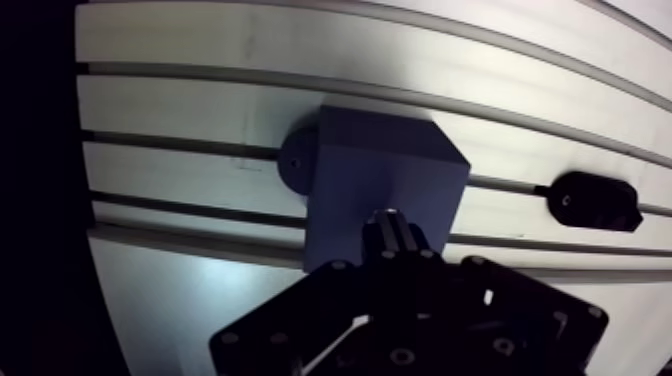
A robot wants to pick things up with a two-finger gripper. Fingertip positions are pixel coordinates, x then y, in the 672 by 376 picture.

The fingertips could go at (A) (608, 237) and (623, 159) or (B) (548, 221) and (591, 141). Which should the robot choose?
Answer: A

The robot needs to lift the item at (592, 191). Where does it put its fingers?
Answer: [[587, 229], [604, 166]]

